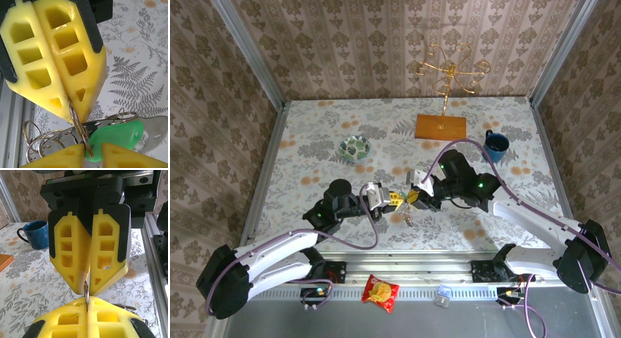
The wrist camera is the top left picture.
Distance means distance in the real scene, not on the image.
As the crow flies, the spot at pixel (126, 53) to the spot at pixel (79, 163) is thirty-one centimetres.
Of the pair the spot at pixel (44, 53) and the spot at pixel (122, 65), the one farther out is the spot at pixel (122, 65).
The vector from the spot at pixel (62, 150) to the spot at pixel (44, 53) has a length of five centimetres.
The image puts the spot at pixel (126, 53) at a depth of thirty-five centimetres.
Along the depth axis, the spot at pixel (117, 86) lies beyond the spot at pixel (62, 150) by twenty-four centimetres.
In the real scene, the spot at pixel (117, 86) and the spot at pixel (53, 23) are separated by twenty-five centimetres, point to point.
